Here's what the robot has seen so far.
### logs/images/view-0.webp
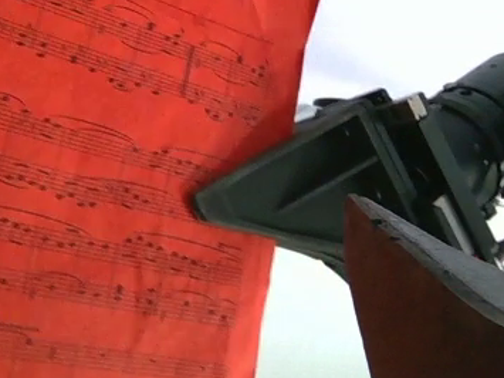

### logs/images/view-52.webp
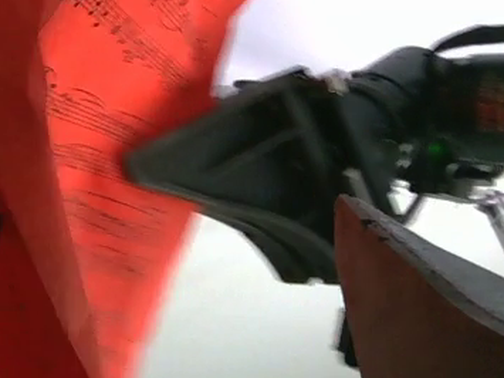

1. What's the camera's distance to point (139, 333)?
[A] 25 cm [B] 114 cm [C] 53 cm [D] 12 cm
A
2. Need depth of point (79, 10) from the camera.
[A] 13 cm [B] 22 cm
B
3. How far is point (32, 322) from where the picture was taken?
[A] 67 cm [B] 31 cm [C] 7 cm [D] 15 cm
D
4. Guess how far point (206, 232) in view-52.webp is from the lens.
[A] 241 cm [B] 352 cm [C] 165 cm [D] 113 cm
D
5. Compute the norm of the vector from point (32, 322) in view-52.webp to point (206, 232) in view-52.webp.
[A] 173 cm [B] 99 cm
B
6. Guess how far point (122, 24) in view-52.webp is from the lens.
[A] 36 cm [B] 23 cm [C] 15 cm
B
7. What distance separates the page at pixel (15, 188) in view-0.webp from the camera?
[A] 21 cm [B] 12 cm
A
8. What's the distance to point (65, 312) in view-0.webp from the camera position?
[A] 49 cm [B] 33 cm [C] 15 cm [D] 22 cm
D
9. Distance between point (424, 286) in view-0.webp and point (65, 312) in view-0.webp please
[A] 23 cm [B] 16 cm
B
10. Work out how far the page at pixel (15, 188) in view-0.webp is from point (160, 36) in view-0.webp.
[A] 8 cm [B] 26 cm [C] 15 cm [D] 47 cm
A
